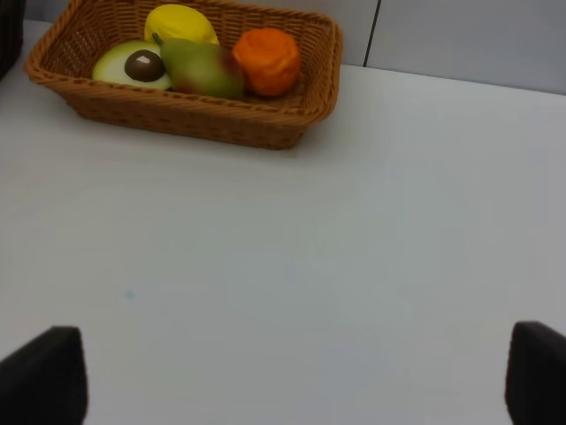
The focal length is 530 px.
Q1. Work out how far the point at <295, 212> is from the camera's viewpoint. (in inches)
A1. about 19.6 inches

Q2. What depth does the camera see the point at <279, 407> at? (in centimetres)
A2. about 37.3 centimetres

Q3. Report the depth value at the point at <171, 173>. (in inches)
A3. about 20.4 inches

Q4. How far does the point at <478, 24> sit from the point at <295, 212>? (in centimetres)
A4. about 32.3 centimetres

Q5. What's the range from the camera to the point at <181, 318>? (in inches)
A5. about 16.3 inches

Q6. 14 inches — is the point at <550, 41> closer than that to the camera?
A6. no

